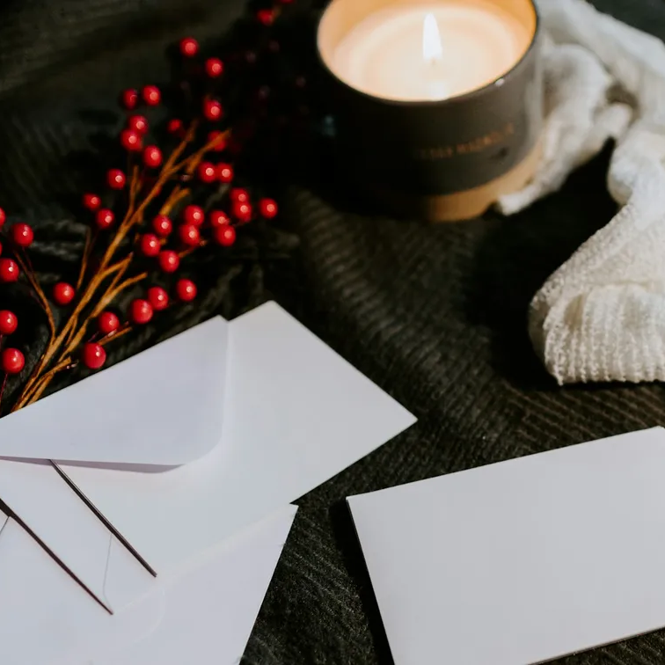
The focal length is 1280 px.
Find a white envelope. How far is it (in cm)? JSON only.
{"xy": [179, 449], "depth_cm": 46.8}
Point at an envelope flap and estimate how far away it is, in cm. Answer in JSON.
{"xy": [126, 410], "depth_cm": 48.2}
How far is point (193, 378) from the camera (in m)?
0.494
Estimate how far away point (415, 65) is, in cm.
54.6
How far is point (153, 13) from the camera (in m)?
0.575
